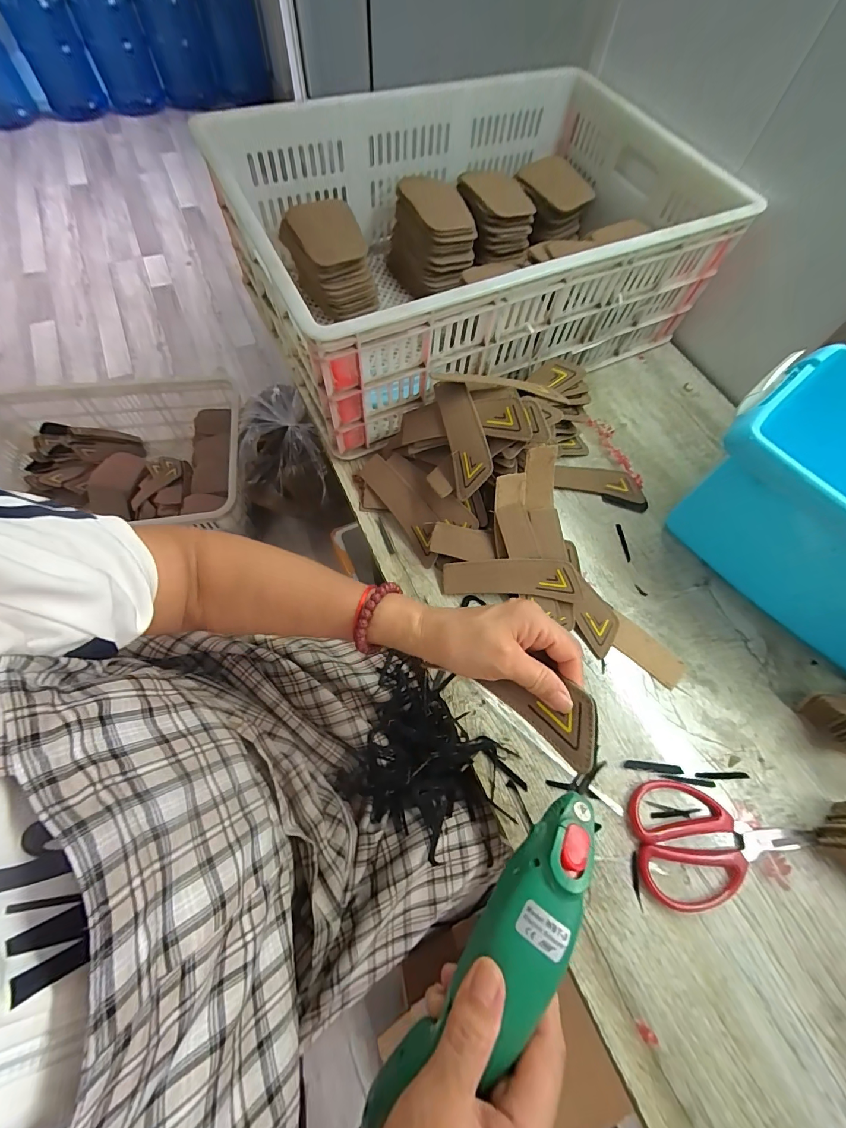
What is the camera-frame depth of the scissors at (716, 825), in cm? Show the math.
Edges: (647, 780), (816, 843)
Real size parallel to the image plane ≈ 17.0 cm
Size in pixels = √((816 - 647)² + (843 - 780)²) = 180 px
Focal length ≈ 400 px
Depth = focal length · real size / size in pixels = 400 · 17.0 / 180 = 37.8 cm
